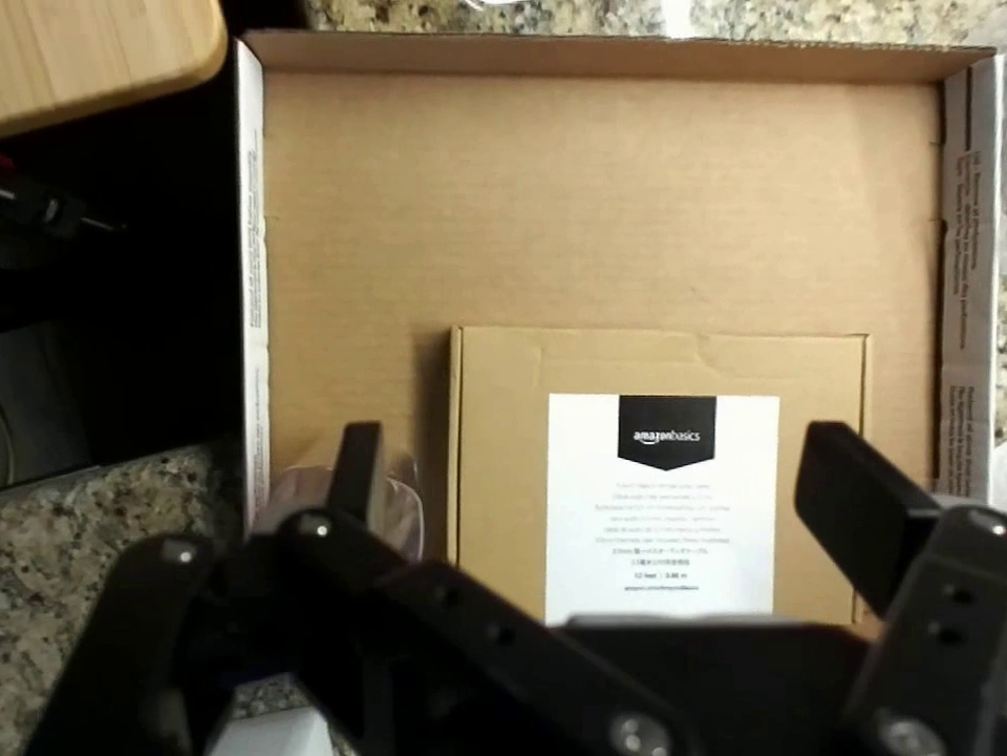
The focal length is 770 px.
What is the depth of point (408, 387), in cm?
43.3
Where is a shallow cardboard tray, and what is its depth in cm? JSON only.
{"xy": [617, 189], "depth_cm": 43.7}
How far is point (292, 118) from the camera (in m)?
0.422
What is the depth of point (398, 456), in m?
0.432
